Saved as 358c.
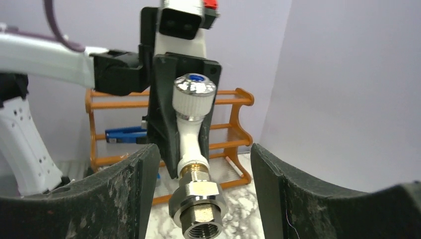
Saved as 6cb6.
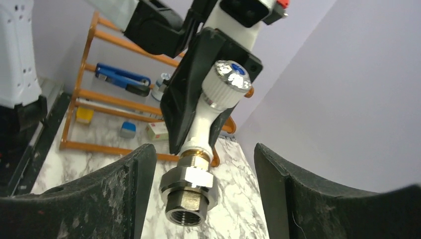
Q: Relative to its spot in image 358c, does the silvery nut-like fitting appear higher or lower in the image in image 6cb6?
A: Lower.
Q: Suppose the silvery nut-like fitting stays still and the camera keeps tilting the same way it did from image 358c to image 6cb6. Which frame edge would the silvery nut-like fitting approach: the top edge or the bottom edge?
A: The bottom edge.
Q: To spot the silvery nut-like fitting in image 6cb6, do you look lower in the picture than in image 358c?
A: Yes.
